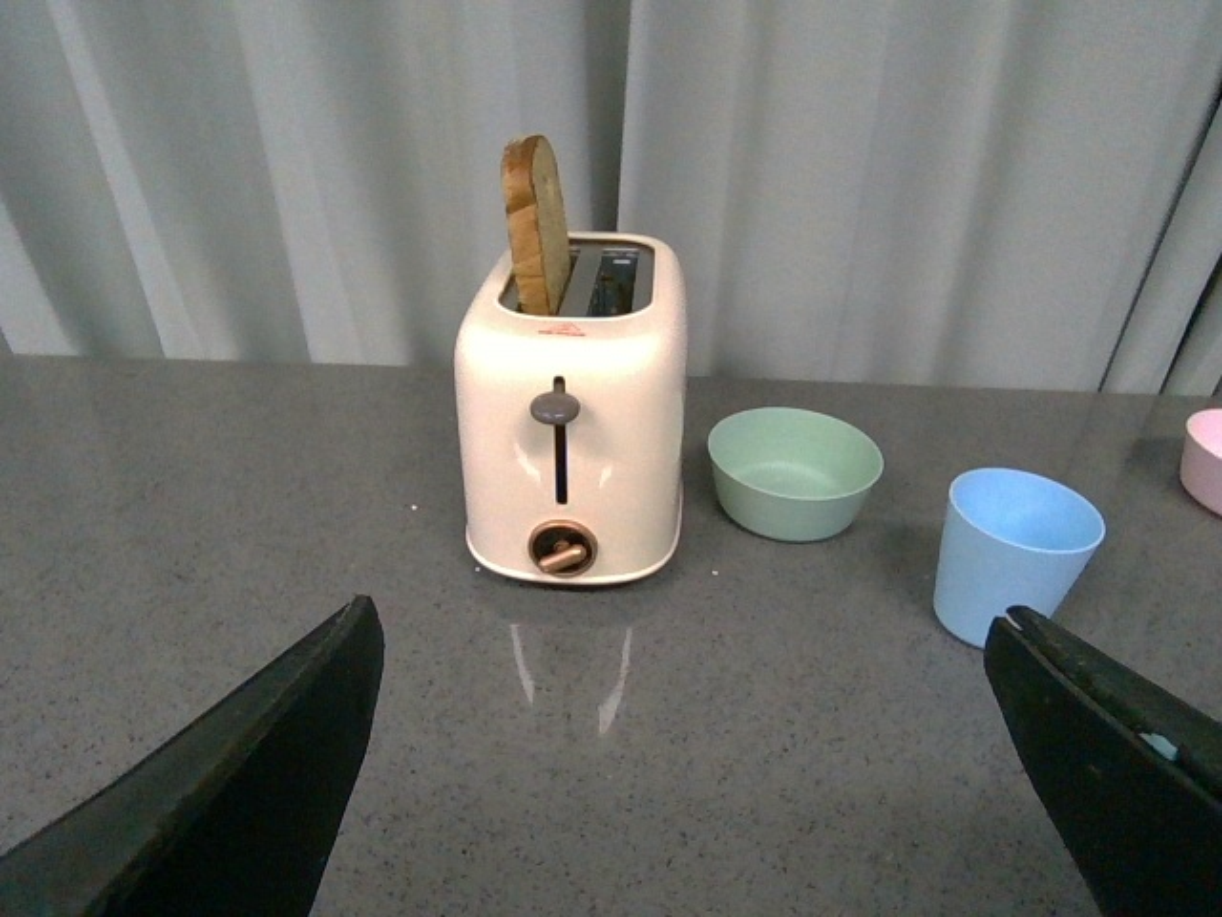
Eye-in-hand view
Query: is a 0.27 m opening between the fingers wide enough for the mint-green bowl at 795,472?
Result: yep
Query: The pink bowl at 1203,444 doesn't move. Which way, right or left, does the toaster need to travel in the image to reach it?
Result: right
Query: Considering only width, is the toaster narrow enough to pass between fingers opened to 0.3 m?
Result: yep
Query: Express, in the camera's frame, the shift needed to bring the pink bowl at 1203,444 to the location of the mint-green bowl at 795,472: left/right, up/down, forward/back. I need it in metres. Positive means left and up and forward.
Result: +0.296, -0.021, +0.023
